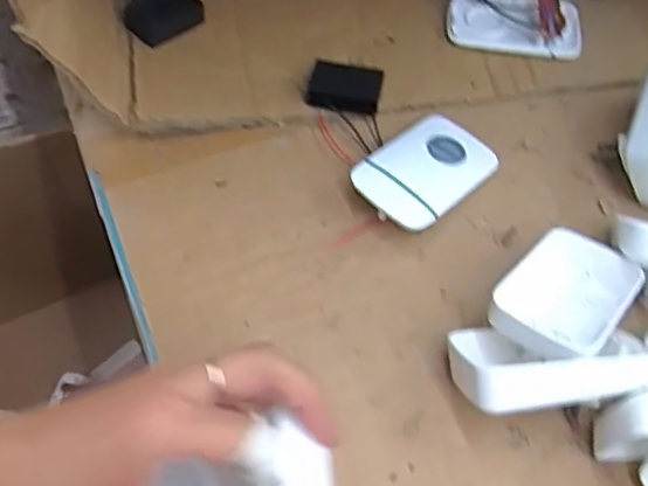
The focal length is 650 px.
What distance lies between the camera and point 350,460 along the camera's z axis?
346mm

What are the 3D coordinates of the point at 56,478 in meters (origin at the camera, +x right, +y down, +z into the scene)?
(-0.100, 0.088, 0.242)

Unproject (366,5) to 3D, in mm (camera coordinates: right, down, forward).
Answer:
(32, -179, 487)

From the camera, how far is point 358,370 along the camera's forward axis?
1.199 ft

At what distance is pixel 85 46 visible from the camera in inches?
15.36

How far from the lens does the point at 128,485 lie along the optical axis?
0.243 meters

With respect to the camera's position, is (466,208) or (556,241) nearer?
(556,241)

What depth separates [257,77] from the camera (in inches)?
17.81

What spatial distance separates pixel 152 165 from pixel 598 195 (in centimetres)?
29.4

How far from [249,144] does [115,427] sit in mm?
234

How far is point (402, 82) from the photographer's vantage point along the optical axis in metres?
0.460

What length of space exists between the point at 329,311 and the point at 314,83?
0.530 ft

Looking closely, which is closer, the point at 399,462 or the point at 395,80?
the point at 399,462

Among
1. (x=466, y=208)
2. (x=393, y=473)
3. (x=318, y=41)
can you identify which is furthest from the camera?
(x=318, y=41)

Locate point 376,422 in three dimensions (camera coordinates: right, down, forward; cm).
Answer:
(2.8, 9.8, 35.4)

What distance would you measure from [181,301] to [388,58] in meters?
0.229

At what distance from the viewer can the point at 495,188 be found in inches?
16.97

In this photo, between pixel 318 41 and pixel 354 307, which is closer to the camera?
pixel 354 307

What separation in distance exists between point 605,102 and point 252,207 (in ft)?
0.868

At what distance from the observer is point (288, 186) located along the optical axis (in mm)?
423

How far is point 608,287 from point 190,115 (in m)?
0.284

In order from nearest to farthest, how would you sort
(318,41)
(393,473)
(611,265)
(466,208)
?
(393,473) → (611,265) → (466,208) → (318,41)

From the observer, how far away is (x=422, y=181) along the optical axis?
0.403 m
